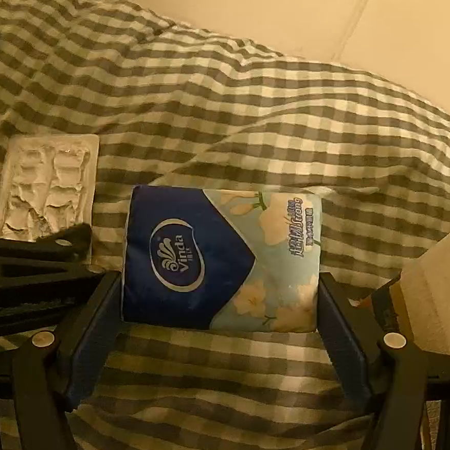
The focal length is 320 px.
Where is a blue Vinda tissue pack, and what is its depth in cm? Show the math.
Pixel: (214, 259)
Edge pixels: (125, 255), (319, 263)
Span in pixels = sqrt((319 - 125)^2 + (263 - 255)^2) = 194 px
Actual span ≈ 6.5 cm
Depth = focal length * actual span / span in pixels = 320 * 6.5 / 194 = 10.7 cm
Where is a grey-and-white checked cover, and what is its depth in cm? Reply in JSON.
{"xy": [194, 422], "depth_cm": 11.6}
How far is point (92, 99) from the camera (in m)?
0.211
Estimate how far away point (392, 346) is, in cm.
6.8
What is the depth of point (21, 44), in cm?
19.9
